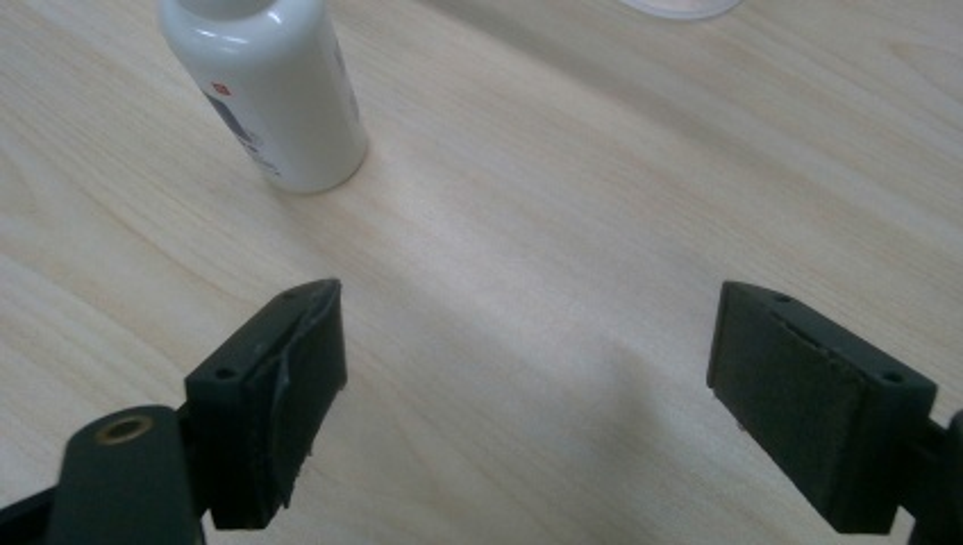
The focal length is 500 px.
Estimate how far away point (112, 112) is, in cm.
14.1
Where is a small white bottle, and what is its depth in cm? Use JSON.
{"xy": [255, 48], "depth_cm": 8.9}
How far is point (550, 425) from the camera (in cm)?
11.7
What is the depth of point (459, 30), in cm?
15.5
